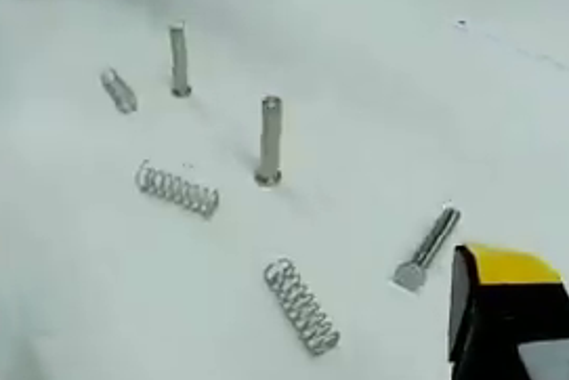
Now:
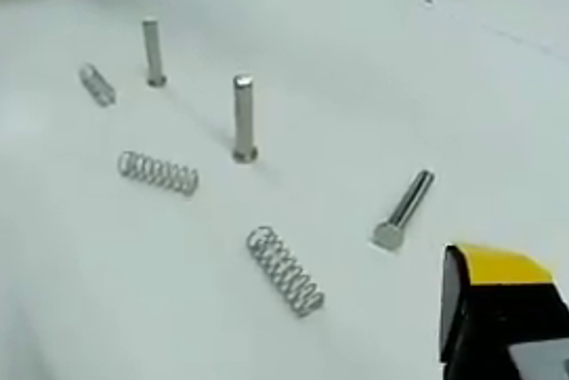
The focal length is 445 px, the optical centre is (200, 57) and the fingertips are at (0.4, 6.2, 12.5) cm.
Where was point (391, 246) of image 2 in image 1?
[412, 286]
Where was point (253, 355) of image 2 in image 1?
out of view
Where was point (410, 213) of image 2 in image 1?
[434, 252]
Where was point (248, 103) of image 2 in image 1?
[276, 126]
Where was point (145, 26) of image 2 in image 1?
[172, 32]
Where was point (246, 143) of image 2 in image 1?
[271, 167]
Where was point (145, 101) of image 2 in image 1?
[168, 112]
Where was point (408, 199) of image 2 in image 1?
[433, 237]
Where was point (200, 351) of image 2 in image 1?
out of view
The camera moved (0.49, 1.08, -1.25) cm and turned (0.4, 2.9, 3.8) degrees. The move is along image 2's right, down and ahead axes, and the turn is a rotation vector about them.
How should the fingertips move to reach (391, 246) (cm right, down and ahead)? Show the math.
Match in image 1: (412, 286)
Lens distortion: too large to triangulate
Depth ≈ 20.4 cm
Right of the camera ≈ 10.0 cm
Down from the camera ≈ 10.0 cm
Offset = (right, down, depth) − fingertips = (10.0, 10.0, 20.4) − (0.4, 6.2, 12.5) = (9.6, 3.8, 7.9) cm
Is that point where the fingertips would close? no
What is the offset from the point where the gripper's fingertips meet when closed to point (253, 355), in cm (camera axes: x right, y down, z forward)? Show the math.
Match in image 1: out of view, so can't triangulate
Depth ≈ 15.9 cm
Right of the camera ≈ 2.2 cm
Down from the camera ≈ 12.8 cm
Offset = (right, down, depth) − fingertips = (2.2, 12.8, 15.9) − (0.4, 6.2, 12.5) = (1.8, 6.6, 3.4) cm
Is that point where the fingertips would close? no
